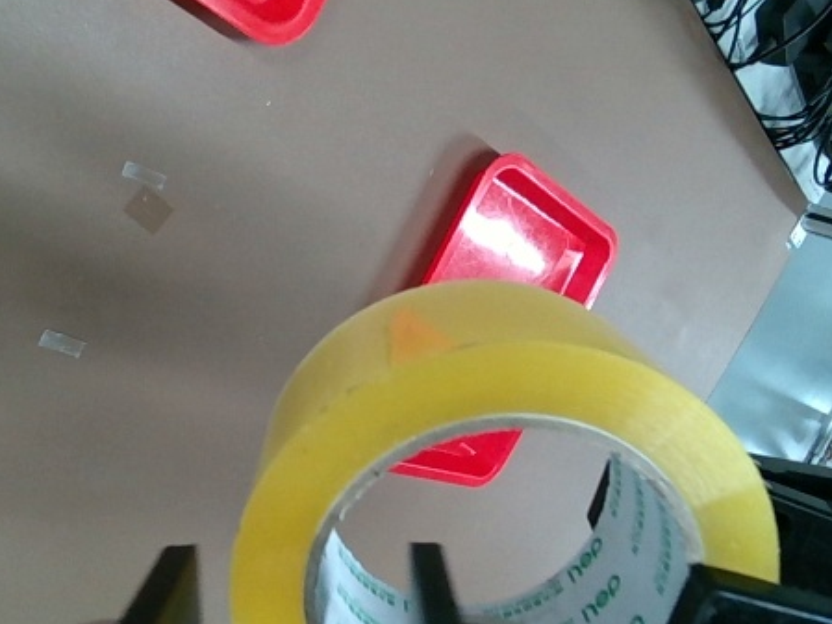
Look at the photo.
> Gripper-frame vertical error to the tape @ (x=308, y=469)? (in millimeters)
24 mm up
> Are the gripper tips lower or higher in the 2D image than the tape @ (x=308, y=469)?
Lower
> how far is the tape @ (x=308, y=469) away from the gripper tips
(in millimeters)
About 25 mm
